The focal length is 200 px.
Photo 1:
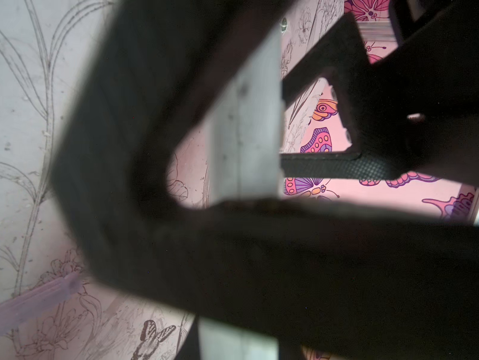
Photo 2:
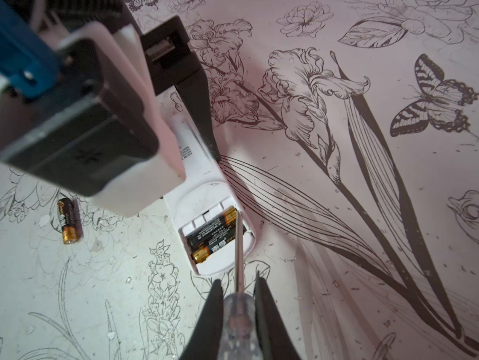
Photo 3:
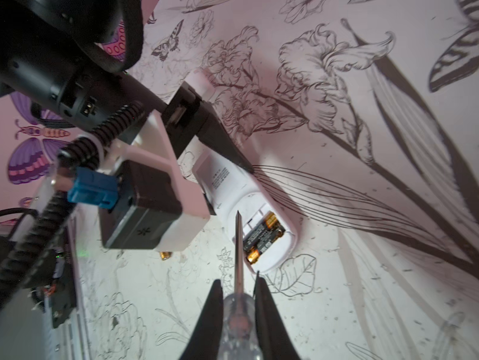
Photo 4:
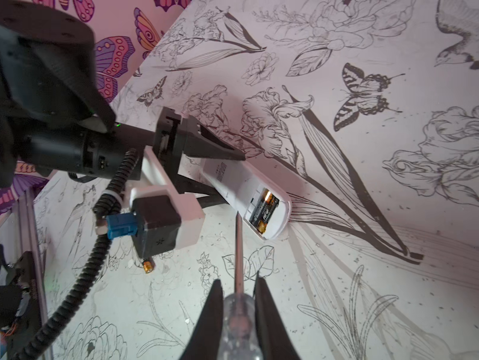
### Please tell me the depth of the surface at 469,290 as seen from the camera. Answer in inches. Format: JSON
{"value_in": 6.3}

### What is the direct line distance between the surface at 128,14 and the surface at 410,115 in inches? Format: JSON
{"value_in": 25.7}

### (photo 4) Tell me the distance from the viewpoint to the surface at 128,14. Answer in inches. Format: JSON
{"value_in": 20.3}

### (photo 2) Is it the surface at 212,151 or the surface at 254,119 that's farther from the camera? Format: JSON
{"value": "surface at 254,119"}

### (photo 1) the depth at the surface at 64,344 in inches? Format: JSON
{"value_in": 7.3}

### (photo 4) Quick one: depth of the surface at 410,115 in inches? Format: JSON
{"value_in": 8.6}

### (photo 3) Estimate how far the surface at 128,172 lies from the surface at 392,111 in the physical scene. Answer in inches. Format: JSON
{"value_in": 7.7}

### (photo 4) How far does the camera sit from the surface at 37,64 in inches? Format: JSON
{"value_in": 5.2}

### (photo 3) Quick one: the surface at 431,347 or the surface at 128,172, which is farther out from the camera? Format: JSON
{"value": "surface at 431,347"}

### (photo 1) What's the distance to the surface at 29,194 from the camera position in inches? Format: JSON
{"value_in": 5.1}

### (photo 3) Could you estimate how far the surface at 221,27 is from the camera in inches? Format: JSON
{"value_in": 11.8}

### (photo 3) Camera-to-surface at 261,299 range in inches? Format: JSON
{"value_in": 2.9}

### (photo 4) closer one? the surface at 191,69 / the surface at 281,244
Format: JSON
{"value": "surface at 281,244"}

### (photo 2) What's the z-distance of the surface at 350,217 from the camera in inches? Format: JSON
{"value_in": 6.3}

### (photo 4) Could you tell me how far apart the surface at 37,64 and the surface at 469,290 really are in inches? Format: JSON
{"value_in": 13.7}

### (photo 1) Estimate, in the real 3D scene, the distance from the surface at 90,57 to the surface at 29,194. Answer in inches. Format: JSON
{"value_in": 3.7}

